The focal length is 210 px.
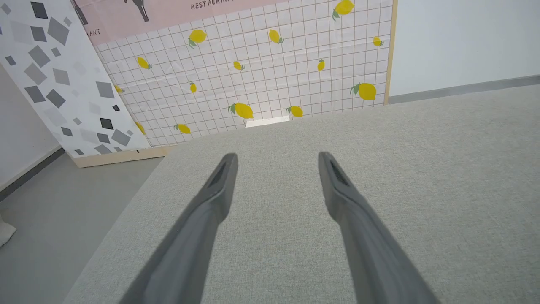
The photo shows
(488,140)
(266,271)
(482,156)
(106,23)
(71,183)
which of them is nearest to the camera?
(266,271)

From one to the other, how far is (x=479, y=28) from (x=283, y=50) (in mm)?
997

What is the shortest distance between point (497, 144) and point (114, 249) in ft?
1.956

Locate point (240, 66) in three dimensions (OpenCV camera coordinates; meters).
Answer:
(-0.124, -0.345, 0.911)

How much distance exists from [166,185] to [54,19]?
101.8 centimetres

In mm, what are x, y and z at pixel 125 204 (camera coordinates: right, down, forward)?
(-666, 281, 945)

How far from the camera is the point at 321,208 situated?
0.268 m

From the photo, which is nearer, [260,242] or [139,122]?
[260,242]

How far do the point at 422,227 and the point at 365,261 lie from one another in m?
0.221

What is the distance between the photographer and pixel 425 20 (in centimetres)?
94.7

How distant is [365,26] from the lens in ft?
2.665

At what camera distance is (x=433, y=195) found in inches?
9.81

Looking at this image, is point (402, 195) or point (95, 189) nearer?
point (402, 195)

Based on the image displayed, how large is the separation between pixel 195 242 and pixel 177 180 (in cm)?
36.1

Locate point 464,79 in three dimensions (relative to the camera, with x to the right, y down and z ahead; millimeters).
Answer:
(1082, -355, 1090)

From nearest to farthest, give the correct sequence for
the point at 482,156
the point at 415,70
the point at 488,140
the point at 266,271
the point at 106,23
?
the point at 266,271 → the point at 482,156 → the point at 488,140 → the point at 106,23 → the point at 415,70

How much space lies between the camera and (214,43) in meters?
0.861

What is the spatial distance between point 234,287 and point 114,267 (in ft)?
0.592

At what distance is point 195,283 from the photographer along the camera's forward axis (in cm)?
6.1

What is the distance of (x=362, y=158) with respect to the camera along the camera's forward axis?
327 mm

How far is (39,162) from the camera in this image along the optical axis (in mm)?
1384

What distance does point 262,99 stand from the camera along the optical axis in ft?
3.260

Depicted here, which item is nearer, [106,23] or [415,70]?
[106,23]
